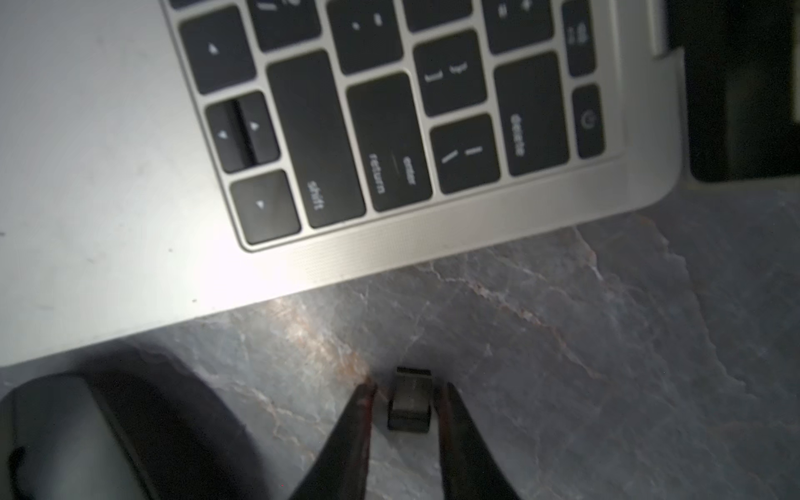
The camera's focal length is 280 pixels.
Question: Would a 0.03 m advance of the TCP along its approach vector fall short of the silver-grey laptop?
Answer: no

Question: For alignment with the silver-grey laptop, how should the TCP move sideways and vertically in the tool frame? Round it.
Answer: left 0.04 m, up 0.08 m

